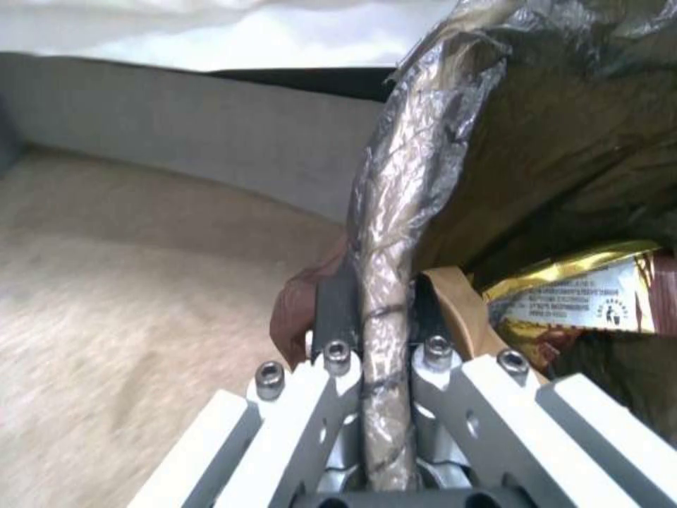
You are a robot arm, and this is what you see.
The spot at 605,216 lies at roughly 7 in from the camera.
The range from the camera to the spot at 125,411 is 15 in.
Measured from the camera, the spot at 319,96 is 16 in away.
In this photo, of the spot at 563,113 and the spot at 366,64, the more distant one is the spot at 366,64.
The estimated depth of the spot at 235,382 from the camera is 16 in.
Looking through the camera, the spot at 97,192 is about 21 in away.
